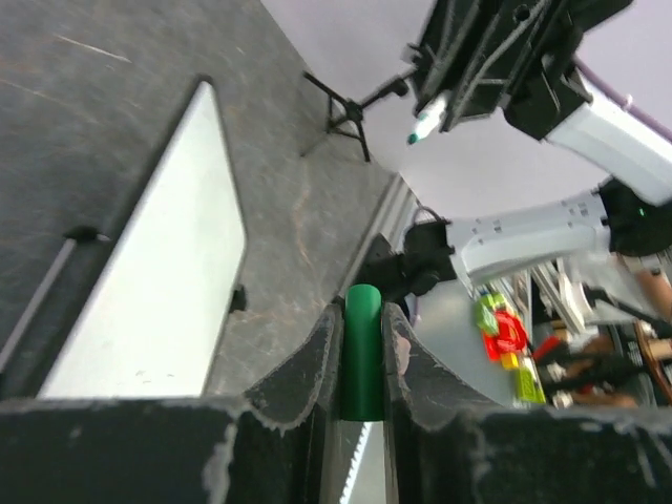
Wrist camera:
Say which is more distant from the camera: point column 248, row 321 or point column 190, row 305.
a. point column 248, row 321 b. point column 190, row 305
a
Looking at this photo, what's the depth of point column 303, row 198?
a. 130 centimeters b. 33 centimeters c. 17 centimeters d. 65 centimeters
d
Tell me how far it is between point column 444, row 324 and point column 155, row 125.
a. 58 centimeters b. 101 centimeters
a
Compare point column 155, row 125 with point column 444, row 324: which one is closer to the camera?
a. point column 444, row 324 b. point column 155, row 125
b
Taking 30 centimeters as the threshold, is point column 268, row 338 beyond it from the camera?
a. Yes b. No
a
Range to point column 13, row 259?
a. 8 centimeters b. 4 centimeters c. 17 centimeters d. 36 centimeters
d
